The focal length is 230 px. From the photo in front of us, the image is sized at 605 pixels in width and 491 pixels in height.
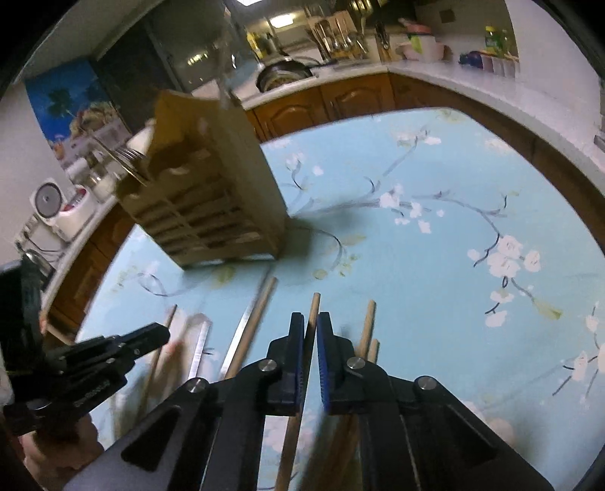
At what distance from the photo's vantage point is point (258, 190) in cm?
18.7

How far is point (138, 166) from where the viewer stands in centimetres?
19.4

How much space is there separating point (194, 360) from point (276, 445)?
103 mm

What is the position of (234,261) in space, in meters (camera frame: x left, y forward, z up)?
(0.076, 0.235, -0.003)

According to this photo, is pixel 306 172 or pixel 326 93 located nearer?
pixel 306 172

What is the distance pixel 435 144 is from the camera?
0.859 feet

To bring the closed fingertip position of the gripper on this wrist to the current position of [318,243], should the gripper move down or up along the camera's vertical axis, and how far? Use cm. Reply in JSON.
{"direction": "up", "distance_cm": 5.1}

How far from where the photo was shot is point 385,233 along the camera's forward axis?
0.193m

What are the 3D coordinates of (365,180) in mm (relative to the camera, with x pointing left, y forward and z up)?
(-67, 253, 91)

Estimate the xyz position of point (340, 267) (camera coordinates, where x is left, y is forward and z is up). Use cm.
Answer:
(-2.7, 18.7, -0.7)

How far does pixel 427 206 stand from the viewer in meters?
0.196

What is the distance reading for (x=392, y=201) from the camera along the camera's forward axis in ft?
0.708

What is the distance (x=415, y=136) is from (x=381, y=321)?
293 millimetres

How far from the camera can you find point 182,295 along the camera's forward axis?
0.231m

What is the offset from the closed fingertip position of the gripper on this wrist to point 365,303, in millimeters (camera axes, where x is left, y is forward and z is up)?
(-40, 29, 5)

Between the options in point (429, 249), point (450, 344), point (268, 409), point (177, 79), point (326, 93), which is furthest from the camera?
point (177, 79)

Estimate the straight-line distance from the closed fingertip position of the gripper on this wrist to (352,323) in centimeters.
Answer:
3.8

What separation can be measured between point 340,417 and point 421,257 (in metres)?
0.128

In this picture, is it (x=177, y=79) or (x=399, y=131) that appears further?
(x=177, y=79)

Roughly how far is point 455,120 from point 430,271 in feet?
1.126

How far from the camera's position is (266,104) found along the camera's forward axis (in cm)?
96.8

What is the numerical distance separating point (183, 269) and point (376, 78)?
3.808 ft

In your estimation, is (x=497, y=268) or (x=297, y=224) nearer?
(x=497, y=268)

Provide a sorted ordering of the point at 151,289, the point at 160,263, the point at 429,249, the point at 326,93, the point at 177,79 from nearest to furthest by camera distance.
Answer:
the point at 429,249 < the point at 151,289 < the point at 160,263 < the point at 326,93 < the point at 177,79

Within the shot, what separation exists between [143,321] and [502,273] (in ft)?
1.196

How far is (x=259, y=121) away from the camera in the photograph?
1040mm

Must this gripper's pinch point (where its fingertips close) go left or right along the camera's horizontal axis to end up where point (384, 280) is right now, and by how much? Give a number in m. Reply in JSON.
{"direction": "right", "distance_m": 0.055}
